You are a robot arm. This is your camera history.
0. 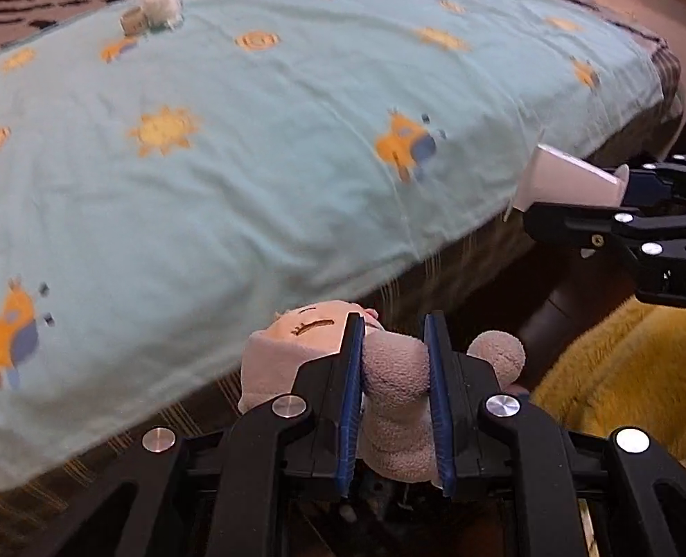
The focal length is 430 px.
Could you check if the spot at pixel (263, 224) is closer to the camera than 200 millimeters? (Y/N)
N.
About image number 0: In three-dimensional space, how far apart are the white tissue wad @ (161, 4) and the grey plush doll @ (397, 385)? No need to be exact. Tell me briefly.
489 millimeters or so.
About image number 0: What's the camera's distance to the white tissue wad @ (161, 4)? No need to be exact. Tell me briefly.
I'd estimate 384 millimeters.
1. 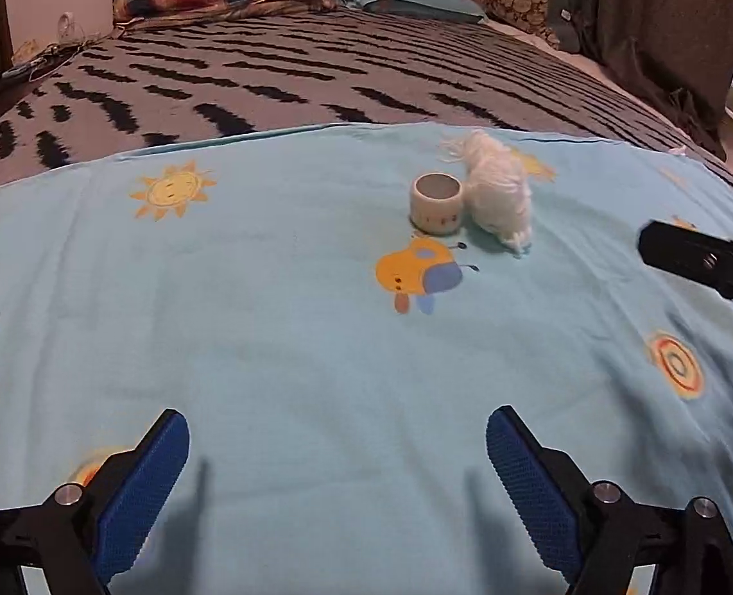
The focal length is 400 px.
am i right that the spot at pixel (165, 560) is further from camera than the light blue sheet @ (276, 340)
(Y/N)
N.
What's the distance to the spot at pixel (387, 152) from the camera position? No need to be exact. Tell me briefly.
That's 303 millimeters.
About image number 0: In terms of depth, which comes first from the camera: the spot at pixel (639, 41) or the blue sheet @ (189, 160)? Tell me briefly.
The blue sheet @ (189, 160) is closest.
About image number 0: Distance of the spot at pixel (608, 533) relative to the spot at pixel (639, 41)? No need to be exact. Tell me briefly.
My estimate is 774 millimeters.
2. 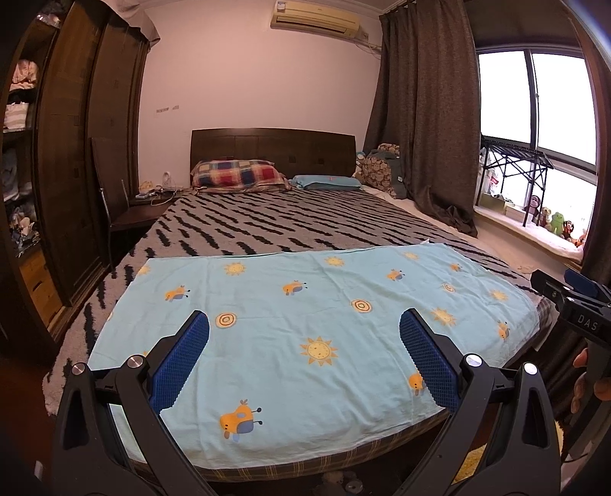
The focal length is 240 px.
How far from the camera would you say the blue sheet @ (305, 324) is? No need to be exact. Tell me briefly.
It's 444 millimeters away.
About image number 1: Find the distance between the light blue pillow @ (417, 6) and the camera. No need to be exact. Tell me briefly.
That's 1106 millimeters.
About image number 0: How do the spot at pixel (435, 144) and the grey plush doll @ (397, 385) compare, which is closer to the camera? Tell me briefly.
It's the grey plush doll @ (397, 385).
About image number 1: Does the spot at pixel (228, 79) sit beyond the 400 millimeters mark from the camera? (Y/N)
Y.
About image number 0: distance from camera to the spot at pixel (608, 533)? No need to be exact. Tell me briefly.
About 55 millimeters.
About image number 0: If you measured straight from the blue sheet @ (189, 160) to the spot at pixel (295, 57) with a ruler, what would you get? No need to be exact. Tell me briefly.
I'd say 161 millimeters.
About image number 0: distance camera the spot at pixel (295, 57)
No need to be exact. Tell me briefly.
It's 352 millimeters away.
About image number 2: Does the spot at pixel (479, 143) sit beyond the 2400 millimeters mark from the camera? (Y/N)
N.
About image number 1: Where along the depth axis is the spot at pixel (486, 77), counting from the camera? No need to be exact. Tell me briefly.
Depth: 547 millimeters.
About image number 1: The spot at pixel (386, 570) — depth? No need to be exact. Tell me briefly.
Somewhere near 109 millimeters.
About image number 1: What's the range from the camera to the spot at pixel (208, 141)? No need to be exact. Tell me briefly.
301 millimeters, roughly.
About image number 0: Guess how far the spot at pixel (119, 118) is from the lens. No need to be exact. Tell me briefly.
The camera is 299 millimeters from the spot at pixel (119, 118).
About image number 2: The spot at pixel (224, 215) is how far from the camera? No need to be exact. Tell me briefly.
I'd say 1117 millimeters.
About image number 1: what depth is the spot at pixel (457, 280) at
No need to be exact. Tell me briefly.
Roughly 208 millimeters.
